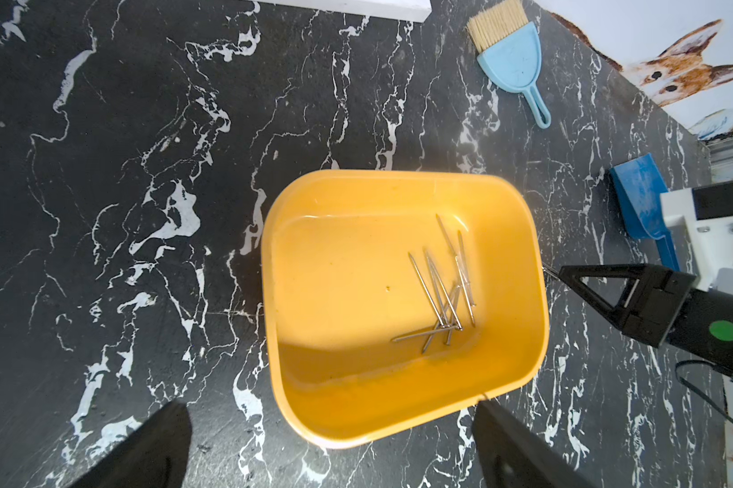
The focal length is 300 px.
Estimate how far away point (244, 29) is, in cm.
25.3
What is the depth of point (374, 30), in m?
0.305
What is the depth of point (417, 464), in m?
0.271
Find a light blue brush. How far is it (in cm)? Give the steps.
Pixel: (505, 38)
Edge pixels: (488, 9), (548, 126)
Size in pixels = √((548 − 488)² + (126 − 9)²) = 131 px
Real size ≈ 15.6 cm
Distance = focal length × real size ÷ size in pixels = 300 × 15.6 ÷ 131 = 35.7 cm
